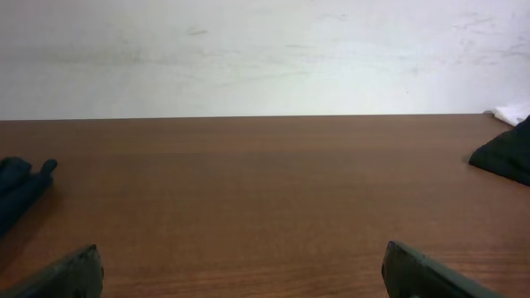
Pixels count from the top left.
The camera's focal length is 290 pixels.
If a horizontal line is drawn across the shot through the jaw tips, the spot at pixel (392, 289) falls below it.
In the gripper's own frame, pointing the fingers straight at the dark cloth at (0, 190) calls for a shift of 28.8 cm to the left and 11.3 cm down.
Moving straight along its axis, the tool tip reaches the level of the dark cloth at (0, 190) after 21.3 cm.
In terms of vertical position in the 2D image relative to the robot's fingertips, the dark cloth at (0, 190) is further up.
